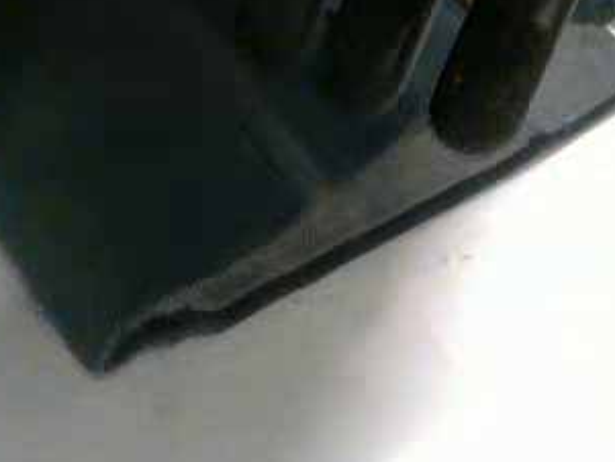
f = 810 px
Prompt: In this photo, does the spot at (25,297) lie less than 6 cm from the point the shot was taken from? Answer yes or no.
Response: No.

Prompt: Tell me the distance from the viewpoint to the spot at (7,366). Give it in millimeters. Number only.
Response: 106

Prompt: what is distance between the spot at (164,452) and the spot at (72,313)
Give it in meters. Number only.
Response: 0.023

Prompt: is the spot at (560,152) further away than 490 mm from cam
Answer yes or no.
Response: No.

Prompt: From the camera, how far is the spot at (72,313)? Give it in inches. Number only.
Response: 4.5

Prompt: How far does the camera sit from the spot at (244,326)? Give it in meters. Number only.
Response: 0.132

